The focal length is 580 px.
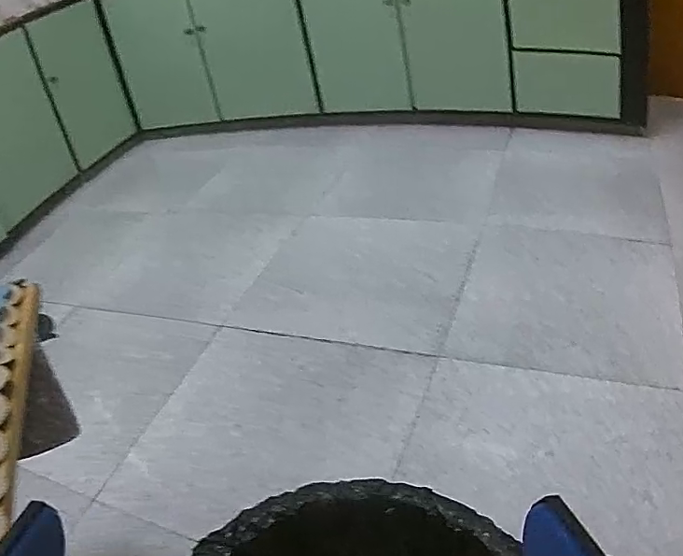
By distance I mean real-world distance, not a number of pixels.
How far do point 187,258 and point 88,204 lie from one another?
79.8cm

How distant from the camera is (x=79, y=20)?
2.07 m

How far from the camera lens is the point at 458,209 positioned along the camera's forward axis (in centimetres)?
150.4

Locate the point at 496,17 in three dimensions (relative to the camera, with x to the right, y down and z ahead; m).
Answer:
(0.516, -0.857, 1.695)

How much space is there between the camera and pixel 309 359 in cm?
111.8

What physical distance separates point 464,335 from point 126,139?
6.462 feet

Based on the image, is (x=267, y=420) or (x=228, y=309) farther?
(x=228, y=309)

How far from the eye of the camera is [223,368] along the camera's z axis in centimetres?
114.1

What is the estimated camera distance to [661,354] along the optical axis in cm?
96.5

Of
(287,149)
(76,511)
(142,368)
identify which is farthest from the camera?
(287,149)

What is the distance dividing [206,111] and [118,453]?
169.2 centimetres

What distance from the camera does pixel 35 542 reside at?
8.9cm

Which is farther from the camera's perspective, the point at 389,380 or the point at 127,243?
the point at 127,243

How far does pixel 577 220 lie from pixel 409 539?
110.0cm

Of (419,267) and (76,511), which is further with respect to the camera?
(419,267)

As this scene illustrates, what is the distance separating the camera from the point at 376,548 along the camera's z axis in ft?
1.71

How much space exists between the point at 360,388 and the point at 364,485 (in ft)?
1.73

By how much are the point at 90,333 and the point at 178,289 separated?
0.25 meters

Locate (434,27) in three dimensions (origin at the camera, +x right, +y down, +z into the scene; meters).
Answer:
(0.322, -0.847, 1.794)

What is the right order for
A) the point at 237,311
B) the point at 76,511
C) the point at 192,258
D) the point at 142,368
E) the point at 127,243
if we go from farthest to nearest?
the point at 127,243 → the point at 192,258 → the point at 237,311 → the point at 142,368 → the point at 76,511

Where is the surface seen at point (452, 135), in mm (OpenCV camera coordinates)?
(386, -499, 1931)

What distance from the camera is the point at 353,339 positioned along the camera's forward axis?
45.31 inches

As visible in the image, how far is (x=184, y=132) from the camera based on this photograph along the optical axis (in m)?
2.48
